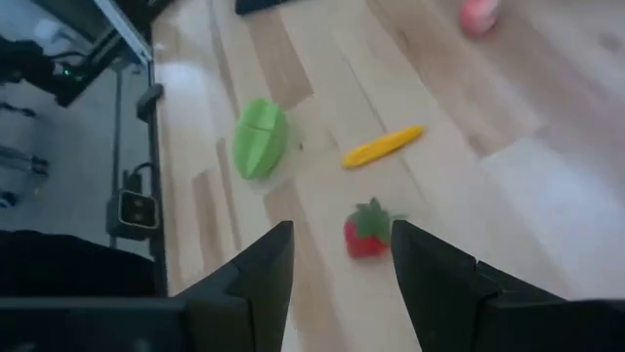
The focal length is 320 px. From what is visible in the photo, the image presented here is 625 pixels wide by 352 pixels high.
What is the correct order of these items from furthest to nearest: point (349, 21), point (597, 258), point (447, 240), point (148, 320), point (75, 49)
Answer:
1. point (75, 49)
2. point (349, 21)
3. point (447, 240)
4. point (597, 258)
5. point (148, 320)

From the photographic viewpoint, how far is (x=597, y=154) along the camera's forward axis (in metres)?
0.185

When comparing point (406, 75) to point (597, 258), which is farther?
point (406, 75)

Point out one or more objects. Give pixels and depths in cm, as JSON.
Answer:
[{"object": "red strawberry", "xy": [367, 235], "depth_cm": 21.2}, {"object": "green ridged fruit", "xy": [258, 137], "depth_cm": 29.2}]

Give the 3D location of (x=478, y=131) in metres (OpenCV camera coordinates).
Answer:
(0.116, -0.033, 0.224)

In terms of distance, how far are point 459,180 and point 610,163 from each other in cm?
8.0

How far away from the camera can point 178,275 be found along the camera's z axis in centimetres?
33.4

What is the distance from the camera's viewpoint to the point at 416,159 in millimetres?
241

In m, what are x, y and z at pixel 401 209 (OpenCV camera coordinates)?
(0.064, 0.023, 0.234)

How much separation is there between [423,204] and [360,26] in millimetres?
195

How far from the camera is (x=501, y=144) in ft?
0.701

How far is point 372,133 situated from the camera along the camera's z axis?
26.8 cm

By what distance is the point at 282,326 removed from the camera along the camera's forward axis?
0.086 metres

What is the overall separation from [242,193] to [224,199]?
0.99 inches

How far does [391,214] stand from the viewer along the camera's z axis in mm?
237

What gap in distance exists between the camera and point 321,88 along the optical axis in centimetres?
31.6

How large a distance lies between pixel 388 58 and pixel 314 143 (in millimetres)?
101

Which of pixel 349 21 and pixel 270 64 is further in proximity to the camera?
pixel 270 64
